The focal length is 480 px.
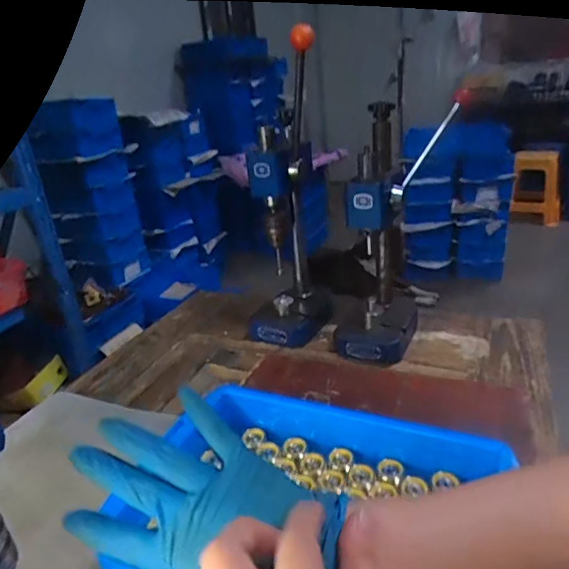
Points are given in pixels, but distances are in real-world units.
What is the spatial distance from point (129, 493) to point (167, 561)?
4.3cm

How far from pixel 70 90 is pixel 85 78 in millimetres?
87

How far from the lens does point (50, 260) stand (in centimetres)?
138.0

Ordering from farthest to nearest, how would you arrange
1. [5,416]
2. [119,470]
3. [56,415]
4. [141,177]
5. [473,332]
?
1. [141,177]
2. [5,416]
3. [473,332]
4. [56,415]
5. [119,470]

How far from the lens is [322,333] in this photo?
955mm

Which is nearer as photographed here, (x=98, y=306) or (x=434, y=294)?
(x=98, y=306)

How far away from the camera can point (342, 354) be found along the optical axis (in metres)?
0.863

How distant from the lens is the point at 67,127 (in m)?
1.635

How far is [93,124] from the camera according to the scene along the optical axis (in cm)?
167.3

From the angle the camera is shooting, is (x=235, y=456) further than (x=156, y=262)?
No

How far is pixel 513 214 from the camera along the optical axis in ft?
8.321

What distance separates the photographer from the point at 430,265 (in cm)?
221.2

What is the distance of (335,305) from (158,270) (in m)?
1.381

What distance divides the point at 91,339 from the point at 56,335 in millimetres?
142

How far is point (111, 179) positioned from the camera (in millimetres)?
1806

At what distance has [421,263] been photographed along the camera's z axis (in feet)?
7.302

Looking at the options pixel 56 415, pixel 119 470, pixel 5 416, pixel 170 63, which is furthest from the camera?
pixel 170 63

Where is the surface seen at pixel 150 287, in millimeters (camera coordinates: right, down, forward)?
(-593, 13, 2103)

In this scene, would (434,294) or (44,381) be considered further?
(434,294)

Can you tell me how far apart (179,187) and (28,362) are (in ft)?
3.393

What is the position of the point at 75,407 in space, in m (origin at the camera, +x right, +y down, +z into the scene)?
(-0.331, 0.195, 0.753)

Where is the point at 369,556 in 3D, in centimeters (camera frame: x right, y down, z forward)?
(4.0, 12.7, 22.3)

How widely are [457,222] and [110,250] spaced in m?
1.496
